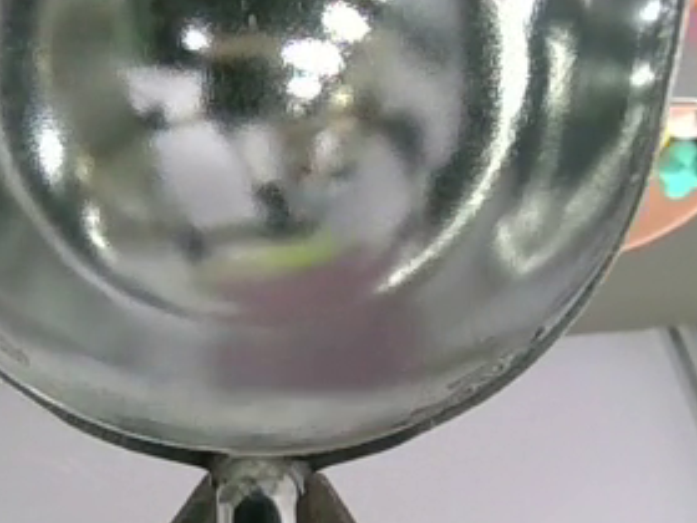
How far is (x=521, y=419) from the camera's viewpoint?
66.6cm

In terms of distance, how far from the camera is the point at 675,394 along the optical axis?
2.412ft

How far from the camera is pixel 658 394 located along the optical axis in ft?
2.390

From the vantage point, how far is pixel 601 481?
666 millimetres

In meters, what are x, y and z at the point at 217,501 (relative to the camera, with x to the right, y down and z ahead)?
(-0.016, 0.030, 0.118)

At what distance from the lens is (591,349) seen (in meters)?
0.722

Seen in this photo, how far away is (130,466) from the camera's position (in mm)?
540

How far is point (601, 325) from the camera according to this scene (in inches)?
25.24

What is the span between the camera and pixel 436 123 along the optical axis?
94 millimetres

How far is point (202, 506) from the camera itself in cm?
11.8
